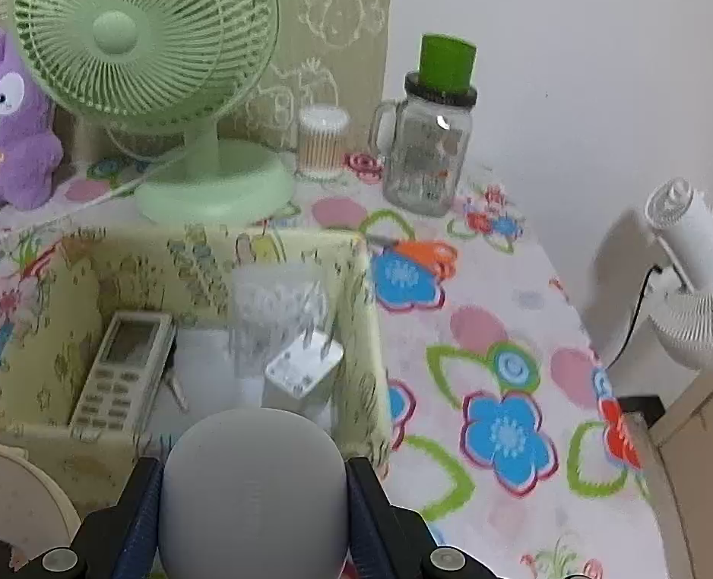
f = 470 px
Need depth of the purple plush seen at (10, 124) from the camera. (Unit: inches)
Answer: Approx. 15.1 inches
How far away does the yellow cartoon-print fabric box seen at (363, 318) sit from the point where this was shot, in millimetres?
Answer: Approx. 249 millimetres
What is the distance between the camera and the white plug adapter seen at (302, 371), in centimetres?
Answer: Approx. 25.5 centimetres
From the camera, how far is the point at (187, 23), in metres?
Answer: Approx. 0.264 metres
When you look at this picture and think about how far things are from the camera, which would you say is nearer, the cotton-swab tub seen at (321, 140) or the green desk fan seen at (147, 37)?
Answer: The green desk fan
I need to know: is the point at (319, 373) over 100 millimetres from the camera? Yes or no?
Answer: Yes
